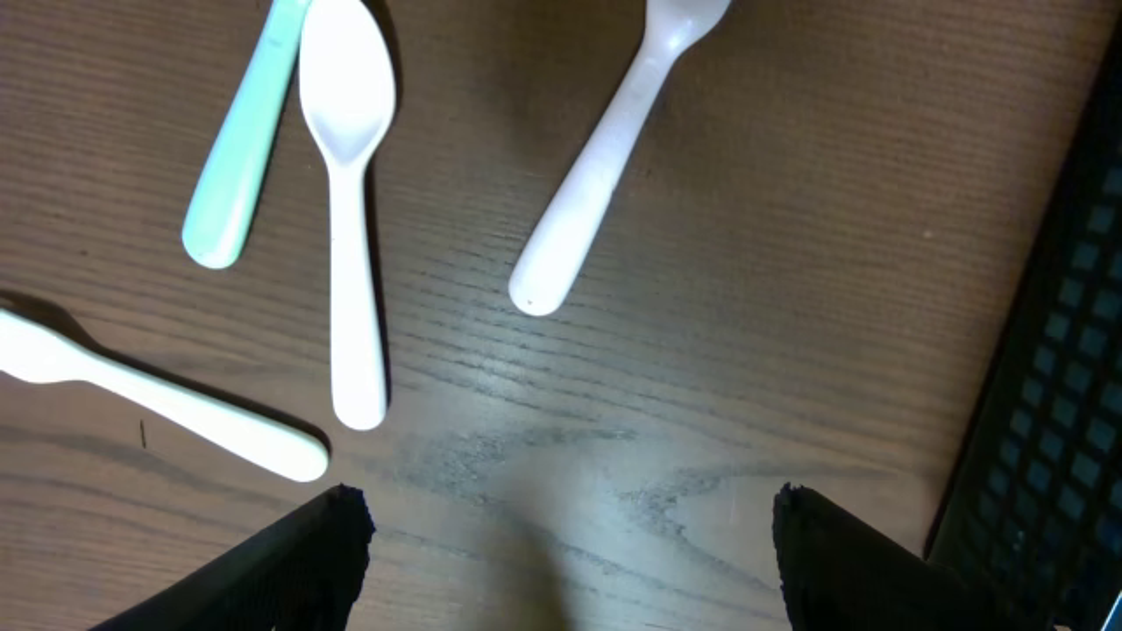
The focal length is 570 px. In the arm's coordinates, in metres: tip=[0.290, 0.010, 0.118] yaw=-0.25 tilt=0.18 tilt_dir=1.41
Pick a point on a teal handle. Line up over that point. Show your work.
Teal handle: at (223, 202)
Where the gripper would land: (569, 310)
Error right in the image ≈ -0.126 m
Error up in the image ≈ 0.040 m
Image right, in the arm's axes = (cos(yaw), sin(yaw)) = (cos(-0.25), sin(-0.25)) = (0.969, -0.247)
Image up, in the arm's axes = (-sin(yaw), cos(yaw)) = (0.247, 0.969)
Move = error right × image right + error up × image up = -0.126 × (0.969, -0.247) + 0.040 × (0.247, 0.969) = (-0.112, 0.070) m
Target = tip + move = (0.290, 0.010) + (-0.112, 0.070) = (0.178, 0.080) m
Distance to move = √((-0.112)² + 0.070²) = 0.132 m
Lined up already (within 0.02 m)? 0.132 ≥ 0.02, so no
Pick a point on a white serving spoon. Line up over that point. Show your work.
White serving spoon: at (551, 242)
Where the gripper would land: (569, 310)
Error right in the image ≈ -0.007 m
Error up in the image ≈ 0.027 m
Image right, in the arm's axes = (cos(yaw), sin(yaw)) = (cos(-0.25), sin(-0.25)) = (0.969, -0.247)
Image up, in the arm's axes = (-sin(yaw), cos(yaw)) = (0.247, 0.969)
Move = error right × image right + error up × image up = -0.007 × (0.969, -0.247) + 0.027 × (0.247, 0.969) = (0.000, 0.028) m
Target = tip + move = (0.290, 0.010) + (0.000, 0.028) = (0.290, 0.038) m
Distance to move = √(0.000² + 0.028²) = 0.028 m
Lined up already (within 0.02 m)? 0.028 ≥ 0.02, so no
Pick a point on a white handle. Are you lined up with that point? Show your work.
White handle: at (356, 333)
Where the gripper would land: (569, 310)
Error right in the image ≈ -0.082 m
Error up in the image ≈ -0.010 m
Image right, in the arm's axes = (cos(yaw), sin(yaw)) = (cos(-0.25), sin(-0.25)) = (0.969, -0.247)
Image up, in the arm's axes = (-sin(yaw), cos(yaw)) = (0.247, 0.969)
Move = error right × image right + error up × image up = -0.082 × (0.969, -0.247) + (-0.010) × (0.247, 0.969) = (-0.082, 0.011) m
Target = tip + move = (0.290, 0.010) + (-0.082, 0.011) = (0.208, 0.021) m
Distance to move = √((-0.082)² + 0.011²) = 0.083 m
Lined up (within 0.02 m)? 0.083 ≥ 0.02, so no
